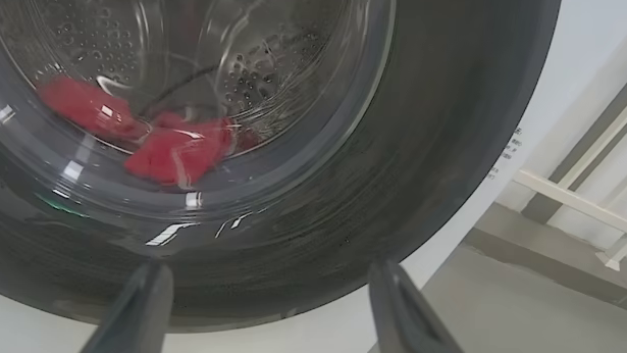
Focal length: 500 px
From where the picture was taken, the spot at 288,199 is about 39.1 cm away.
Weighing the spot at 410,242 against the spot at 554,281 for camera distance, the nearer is the spot at 410,242.
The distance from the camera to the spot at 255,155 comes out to 42.2 cm.
